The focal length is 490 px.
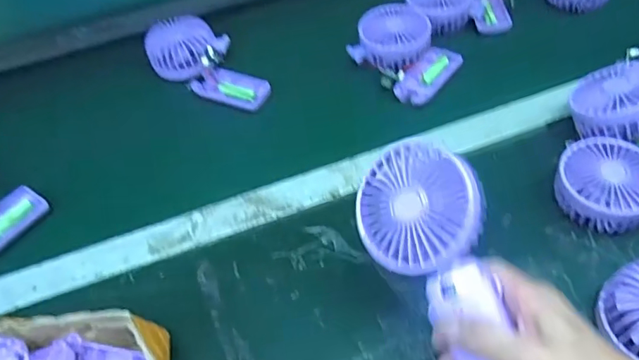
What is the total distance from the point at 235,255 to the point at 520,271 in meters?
0.27

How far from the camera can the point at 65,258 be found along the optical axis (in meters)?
0.51

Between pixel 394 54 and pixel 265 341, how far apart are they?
1.206 feet

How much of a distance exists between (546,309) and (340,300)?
0.651ft

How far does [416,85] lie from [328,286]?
10.89 inches

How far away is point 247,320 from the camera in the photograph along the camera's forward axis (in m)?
0.43

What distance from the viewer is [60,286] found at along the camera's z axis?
48.1 cm

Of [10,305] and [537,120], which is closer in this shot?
[10,305]

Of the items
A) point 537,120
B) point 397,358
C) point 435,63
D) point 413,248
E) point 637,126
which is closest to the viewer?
point 413,248

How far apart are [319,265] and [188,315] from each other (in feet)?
0.41

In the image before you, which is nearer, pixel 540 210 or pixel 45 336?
pixel 45 336

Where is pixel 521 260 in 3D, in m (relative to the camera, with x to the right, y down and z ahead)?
(0.183, 0.072, 0.427)

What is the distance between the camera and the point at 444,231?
1.018ft

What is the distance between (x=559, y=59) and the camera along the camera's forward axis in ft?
2.33

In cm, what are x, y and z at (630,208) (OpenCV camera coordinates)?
(27.1, 2.5, 40.4)

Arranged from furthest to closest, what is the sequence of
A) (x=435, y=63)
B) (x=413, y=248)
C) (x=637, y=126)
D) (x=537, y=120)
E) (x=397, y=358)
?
(x=435, y=63), (x=537, y=120), (x=637, y=126), (x=397, y=358), (x=413, y=248)

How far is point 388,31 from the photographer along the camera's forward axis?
608 mm

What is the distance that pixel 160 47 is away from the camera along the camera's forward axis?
652mm

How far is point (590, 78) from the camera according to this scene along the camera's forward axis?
19.50 inches

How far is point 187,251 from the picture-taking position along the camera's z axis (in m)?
0.49

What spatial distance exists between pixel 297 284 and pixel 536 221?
0.776 ft

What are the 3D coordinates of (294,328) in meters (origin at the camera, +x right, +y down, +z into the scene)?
(-0.021, 0.128, 0.419)

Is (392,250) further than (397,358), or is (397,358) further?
(397,358)
